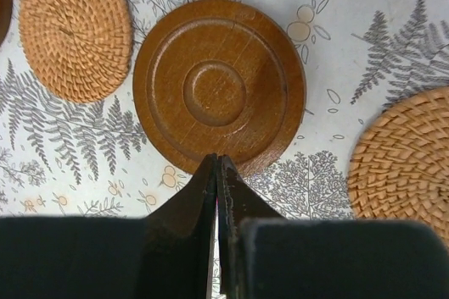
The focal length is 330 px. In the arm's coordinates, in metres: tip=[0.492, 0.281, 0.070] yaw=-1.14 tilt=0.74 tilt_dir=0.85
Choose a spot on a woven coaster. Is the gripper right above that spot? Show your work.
Woven coaster: pixel (75, 28)
Going straight down, the gripper lands at: (249, 132)
Error right in the image ≈ -0.125 m
Error up in the image ≈ 0.063 m
Image right, in the arm's axes = (cos(yaw), sin(yaw)) = (cos(-1.14), sin(-1.14)) = (0.418, -0.909)
Image up, in the arm's axes = (-sin(yaw), cos(yaw)) = (0.909, 0.418)
Move = error right × image right + error up × image up = -0.125 × (0.418, -0.909) + 0.063 × (0.909, 0.418) = (0.005, 0.140) m
Target = tip + move = (0.492, 0.281) + (0.005, 0.140) = (0.497, 0.421) m
Length of the move = √(0.005² + 0.140²) = 0.140 m
Lined up (within 0.02 m)? 0.140 ≥ 0.02, so no
